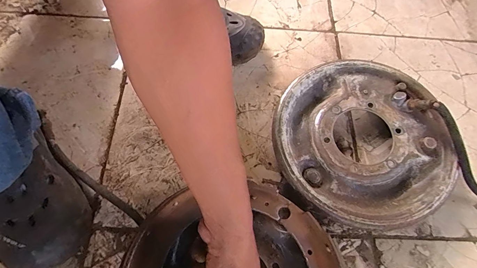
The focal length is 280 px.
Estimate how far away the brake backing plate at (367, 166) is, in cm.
43.3
